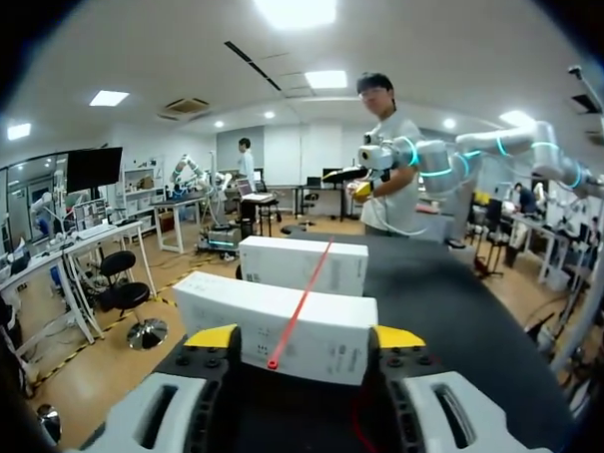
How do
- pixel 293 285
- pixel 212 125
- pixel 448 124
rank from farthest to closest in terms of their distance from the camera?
pixel 212 125 → pixel 448 124 → pixel 293 285

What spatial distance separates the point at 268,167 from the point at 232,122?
1635mm

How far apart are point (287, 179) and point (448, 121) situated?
4.404 m

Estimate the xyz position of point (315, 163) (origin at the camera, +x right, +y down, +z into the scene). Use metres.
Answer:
(0.359, -1.664, 5.367)

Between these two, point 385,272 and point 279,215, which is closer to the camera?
point 385,272

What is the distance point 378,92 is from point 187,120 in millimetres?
4744

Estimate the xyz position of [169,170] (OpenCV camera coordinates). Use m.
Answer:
(-3.232, -1.414, 4.301)

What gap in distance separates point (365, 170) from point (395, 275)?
12.57 inches

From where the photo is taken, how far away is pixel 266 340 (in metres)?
0.231

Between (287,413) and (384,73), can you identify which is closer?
(287,413)

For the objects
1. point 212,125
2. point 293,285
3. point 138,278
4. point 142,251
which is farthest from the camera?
point 212,125

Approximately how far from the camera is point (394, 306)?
0.397 meters

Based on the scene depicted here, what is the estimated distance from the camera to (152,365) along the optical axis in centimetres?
85.4

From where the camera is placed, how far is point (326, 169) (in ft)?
15.713

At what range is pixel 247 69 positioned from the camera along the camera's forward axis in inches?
90.68

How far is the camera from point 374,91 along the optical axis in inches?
33.08

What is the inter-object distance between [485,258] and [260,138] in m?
5.910

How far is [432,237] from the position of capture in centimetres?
172.1

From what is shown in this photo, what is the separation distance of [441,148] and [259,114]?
4715 mm

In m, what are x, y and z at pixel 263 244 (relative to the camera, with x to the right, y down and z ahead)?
(-0.084, 0.040, 0.452)

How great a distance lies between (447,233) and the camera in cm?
187.4

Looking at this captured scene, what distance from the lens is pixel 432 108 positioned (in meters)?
3.053

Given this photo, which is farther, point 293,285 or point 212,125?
point 212,125
